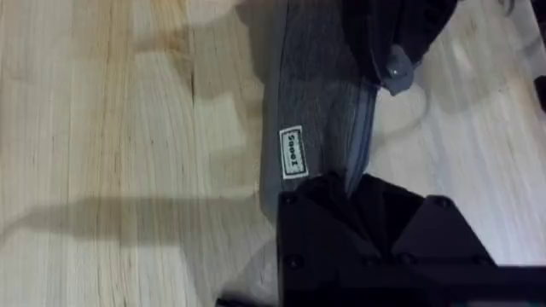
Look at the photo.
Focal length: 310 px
distance camera the small white label seen at <292, 152>
[mm] Tell me briefly.

Looks like 229 millimetres.

Can you estimate how wide the small white label seen at <292, 152> actually is in mm? Tell me briefly.

Approximately 17 millimetres.

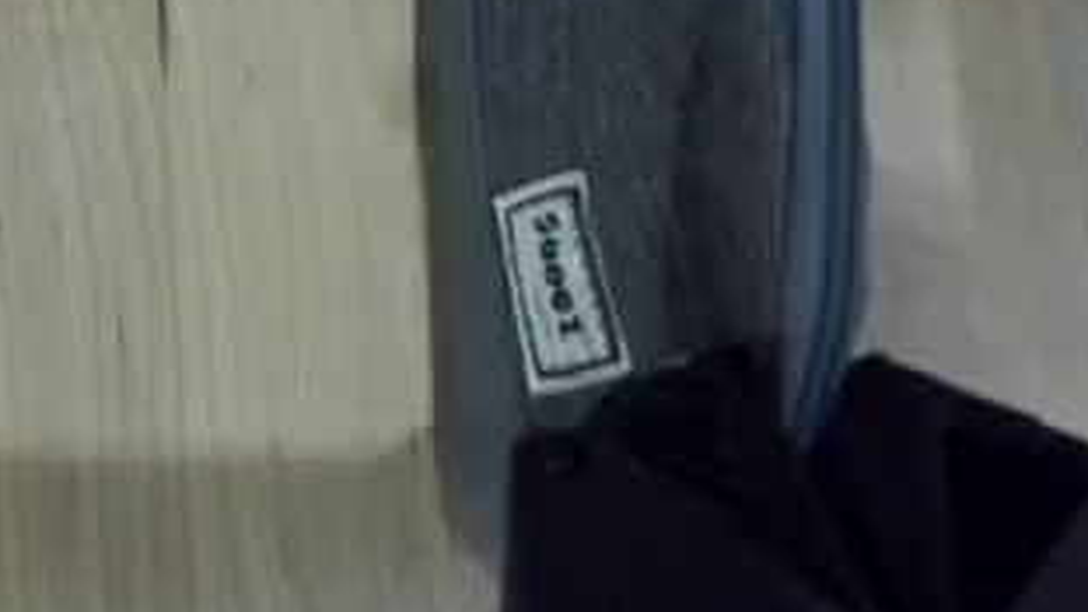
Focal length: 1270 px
distance camera the bag seen at <634, 29>
[mm] Tell me briefly.

Looks like 223 millimetres.

